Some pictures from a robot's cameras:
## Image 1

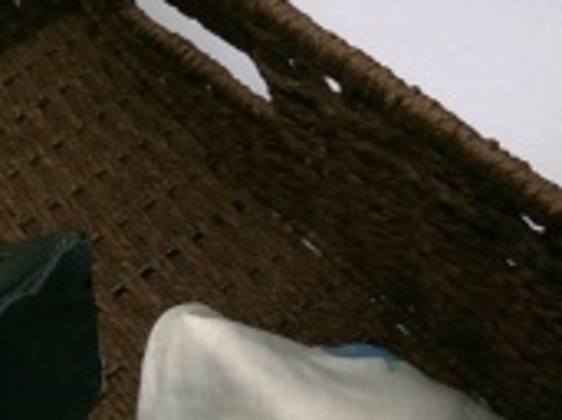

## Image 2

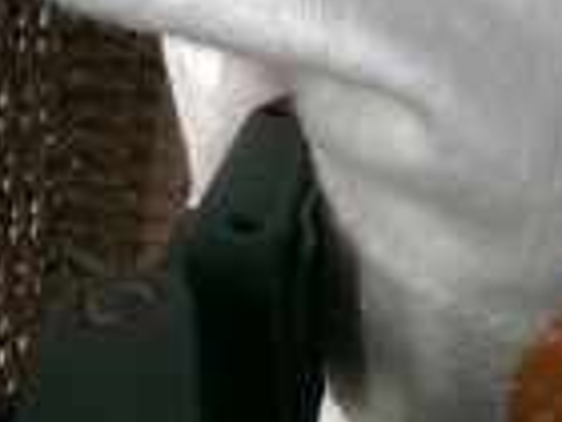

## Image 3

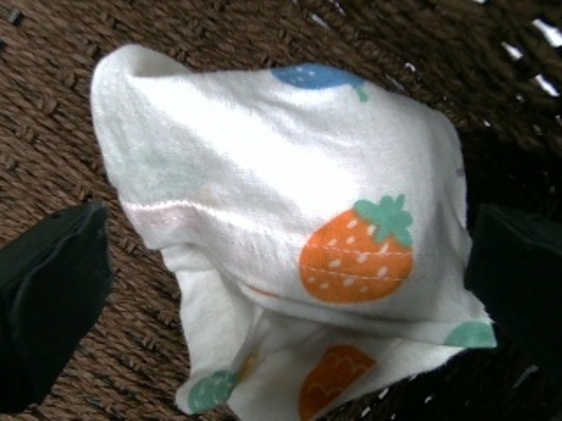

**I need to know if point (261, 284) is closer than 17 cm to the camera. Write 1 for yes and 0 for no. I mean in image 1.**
0

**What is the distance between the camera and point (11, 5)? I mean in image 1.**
37.3 cm

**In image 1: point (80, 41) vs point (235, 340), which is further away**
point (80, 41)

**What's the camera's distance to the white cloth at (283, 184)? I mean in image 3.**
8.9 cm

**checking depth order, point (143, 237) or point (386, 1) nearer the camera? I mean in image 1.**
point (143, 237)

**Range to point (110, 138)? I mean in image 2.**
33.8 cm

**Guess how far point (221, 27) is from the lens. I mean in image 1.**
18.7 cm

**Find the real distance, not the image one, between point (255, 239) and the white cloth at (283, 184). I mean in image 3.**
1.6 cm

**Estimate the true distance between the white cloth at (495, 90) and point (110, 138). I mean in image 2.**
27.7 cm

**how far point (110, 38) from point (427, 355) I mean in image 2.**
26.5 cm

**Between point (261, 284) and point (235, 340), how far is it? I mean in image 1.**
6.8 cm

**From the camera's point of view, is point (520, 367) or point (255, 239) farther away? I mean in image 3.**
point (520, 367)

